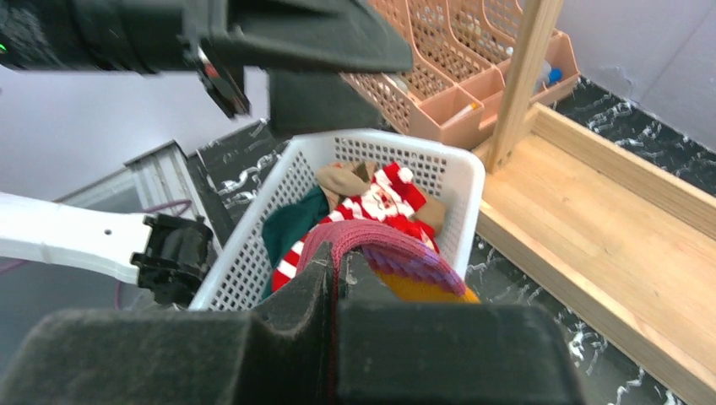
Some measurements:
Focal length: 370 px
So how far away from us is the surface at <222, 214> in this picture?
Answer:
Looks like 587 millimetres.
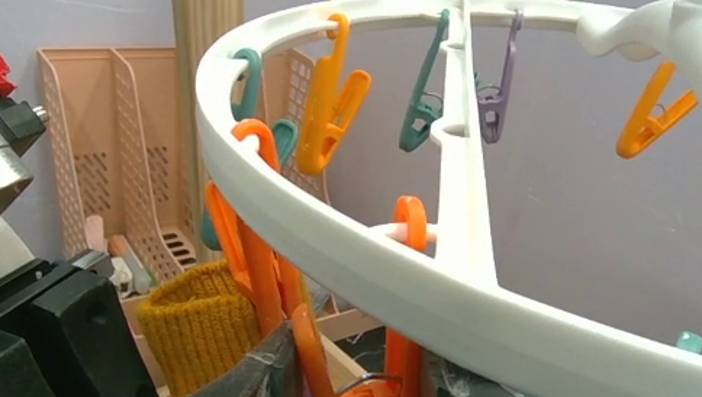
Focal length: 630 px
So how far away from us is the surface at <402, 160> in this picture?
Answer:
Looks like 861 millimetres.
